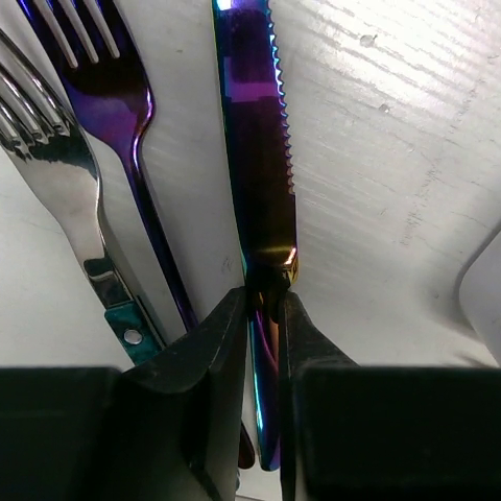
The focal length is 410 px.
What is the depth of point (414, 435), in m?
0.031
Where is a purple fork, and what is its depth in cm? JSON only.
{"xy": [106, 86], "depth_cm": 11.5}
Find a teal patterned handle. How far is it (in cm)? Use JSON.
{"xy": [130, 326], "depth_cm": 14.6}
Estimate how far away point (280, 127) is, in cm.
11.9
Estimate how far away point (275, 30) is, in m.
0.111
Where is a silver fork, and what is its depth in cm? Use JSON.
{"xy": [47, 146], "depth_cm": 12.3}
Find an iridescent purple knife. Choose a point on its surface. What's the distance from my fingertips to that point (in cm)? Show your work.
Where the fingertips would meet: pixel (264, 300), depth ≈ 14.9 cm
Iridescent purple knife: pixel (251, 84), depth ≈ 11.3 cm
Ahead = object depth - fingertip depth = 11.3 - 14.9 = -3.6 cm
Right of the fingertips ≈ -0.2 cm
Down from the fingertips ≈ -6.4 cm
Total distance = √(ahead² + right² + down²) = √((-3.6)² + (-0.2)² + (-6.4)²) = 7.3 cm
